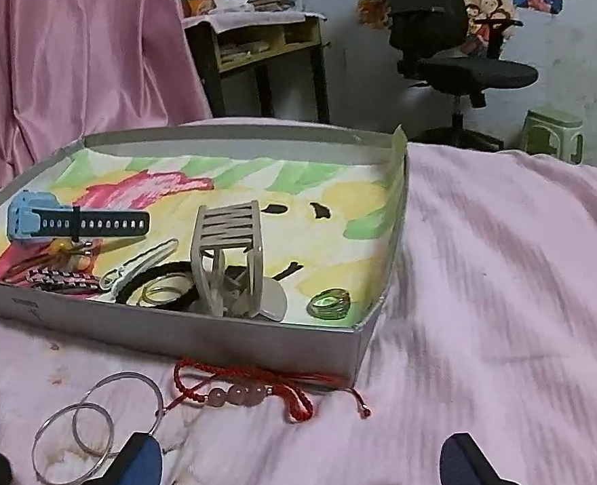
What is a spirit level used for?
A spirit level is used to check whether a surface is perfectly horizontal or vertical.
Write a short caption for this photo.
Accessories in and around a shallow box
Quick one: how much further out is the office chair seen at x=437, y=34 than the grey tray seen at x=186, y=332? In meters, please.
1.294
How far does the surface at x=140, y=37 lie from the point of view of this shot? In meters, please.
0.883
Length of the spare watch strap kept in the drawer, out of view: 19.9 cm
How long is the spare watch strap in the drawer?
The spare watch strap is 19.9 cm long.
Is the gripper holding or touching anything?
The gripper doesn't appear to be holding anything; its dark tips are apart at the bottom edge with only the pink cloth between them.
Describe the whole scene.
A shallow grey box with a colourful painted inside sits on a pink cloth, holding a watch, a claw-style hair clip and other small accessories. Two thin metal bangles and a red braided cord with beads lie in front of it. Behind are a pink curtain, a desk, a dark swivel chair and a pale green stool.
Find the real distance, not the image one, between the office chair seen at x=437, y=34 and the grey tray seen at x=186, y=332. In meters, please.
1.681
